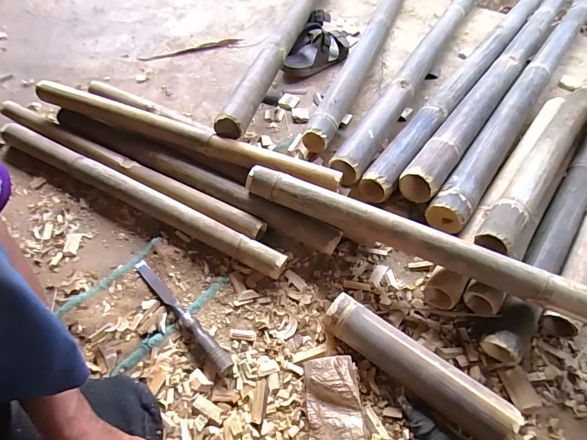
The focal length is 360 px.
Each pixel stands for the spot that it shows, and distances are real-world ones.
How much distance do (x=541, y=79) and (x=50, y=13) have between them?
4.505 ft

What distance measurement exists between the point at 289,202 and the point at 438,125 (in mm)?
387

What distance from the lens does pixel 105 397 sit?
1.576 ft

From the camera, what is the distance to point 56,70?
881 millimetres

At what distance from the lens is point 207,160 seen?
686 mm

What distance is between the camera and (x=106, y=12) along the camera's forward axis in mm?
1057

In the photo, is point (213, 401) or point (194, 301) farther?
point (194, 301)

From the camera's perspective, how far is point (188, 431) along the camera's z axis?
19.02 inches

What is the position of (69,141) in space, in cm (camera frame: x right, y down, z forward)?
(-44.3, -15.6, 70.5)

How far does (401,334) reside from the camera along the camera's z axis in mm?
511

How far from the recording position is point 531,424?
19.69 inches

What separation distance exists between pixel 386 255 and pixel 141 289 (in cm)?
42.0

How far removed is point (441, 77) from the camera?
0.962 m

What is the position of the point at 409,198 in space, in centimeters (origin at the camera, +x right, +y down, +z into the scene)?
(21.7, -4.2, 66.2)

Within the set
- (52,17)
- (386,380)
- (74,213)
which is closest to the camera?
(386,380)

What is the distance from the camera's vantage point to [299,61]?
3.100 feet

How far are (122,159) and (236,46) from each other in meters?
0.518

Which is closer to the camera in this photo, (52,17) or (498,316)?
(498,316)

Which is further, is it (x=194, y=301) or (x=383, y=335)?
(x=194, y=301)

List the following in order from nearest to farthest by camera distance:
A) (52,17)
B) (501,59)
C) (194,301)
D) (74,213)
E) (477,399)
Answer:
(477,399)
(194,301)
(74,213)
(501,59)
(52,17)

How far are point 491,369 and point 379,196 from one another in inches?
13.16

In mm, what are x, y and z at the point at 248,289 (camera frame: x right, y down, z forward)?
(-73, 113, 593)

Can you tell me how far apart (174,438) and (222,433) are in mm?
62
